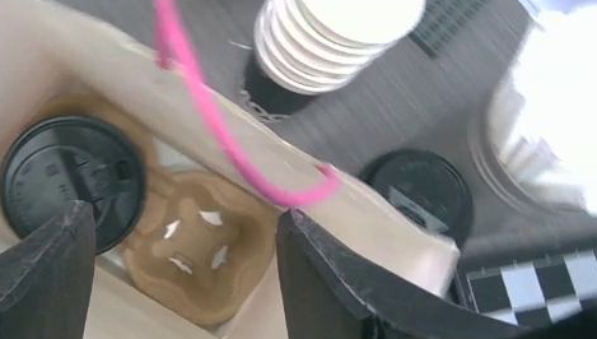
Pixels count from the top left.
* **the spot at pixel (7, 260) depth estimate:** 0.095 m
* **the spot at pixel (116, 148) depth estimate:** 0.302 m
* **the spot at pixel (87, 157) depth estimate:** 0.297 m
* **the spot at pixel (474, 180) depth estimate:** 0.435 m
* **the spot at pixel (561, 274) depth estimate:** 0.571 m
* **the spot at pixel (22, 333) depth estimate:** 0.081 m
